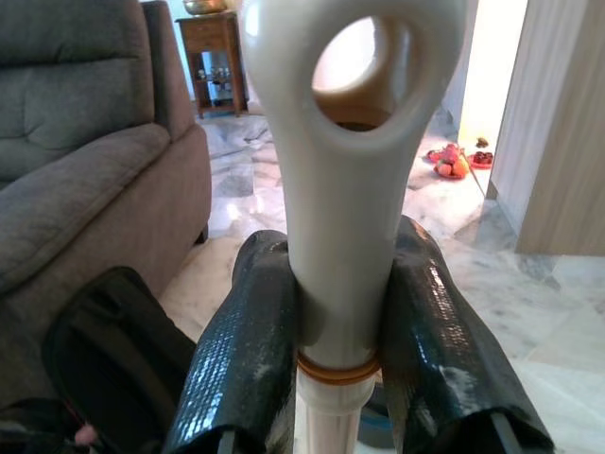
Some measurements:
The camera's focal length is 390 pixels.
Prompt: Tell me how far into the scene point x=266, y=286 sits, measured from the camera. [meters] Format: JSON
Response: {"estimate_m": 0.067}

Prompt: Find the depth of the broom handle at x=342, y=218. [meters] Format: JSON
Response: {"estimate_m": 0.064}

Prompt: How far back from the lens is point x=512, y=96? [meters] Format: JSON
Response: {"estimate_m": 1.375}

